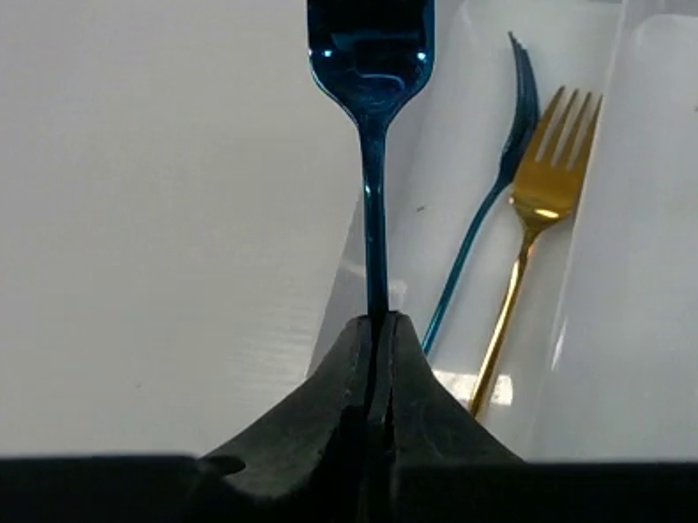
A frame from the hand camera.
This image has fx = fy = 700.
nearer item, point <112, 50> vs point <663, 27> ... Point <663, 27>.
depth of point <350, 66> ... 13.1 centimeters.
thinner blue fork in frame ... Yes.
